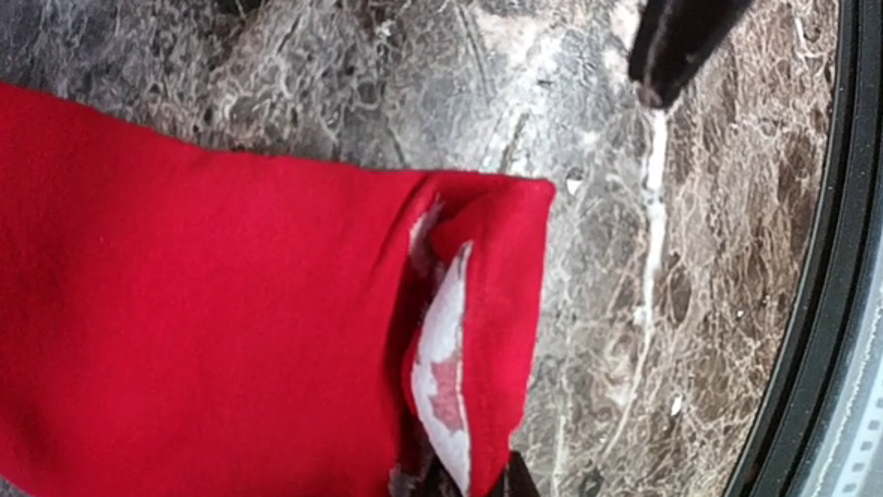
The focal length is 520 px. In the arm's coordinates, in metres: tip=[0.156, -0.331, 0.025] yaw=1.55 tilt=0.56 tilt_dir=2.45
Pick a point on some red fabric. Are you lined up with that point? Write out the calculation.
Red fabric: at (211, 310)
Going straight down, the gripper lands at: (451, 438)
Gap right in the picture ≈ -0.047 m
Gap up in the picture ≈ 0.033 m
Picture right, in the arm's axes = (cos(yaw), sin(yaw)) = (cos(1.55), sin(1.55)) = (0.021, 1.000)
Picture up, in the arm's axes = (-sin(yaw), cos(yaw)) = (-1.000, 0.021)
Move = gap right × picture right + gap up × picture up = -0.047 × (0.021, 1.000) + 0.033 × (-1.000, 0.021) = (-0.034, -0.046) m
New position = tip + move = (0.156, -0.331) + (-0.034, -0.046) = (0.122, -0.377) m
Distance to move = √((-0.034)² + (-0.046)²) = 0.057 m
Lined up (within 0.02 m)? 0.057 ≥ 0.02, so no
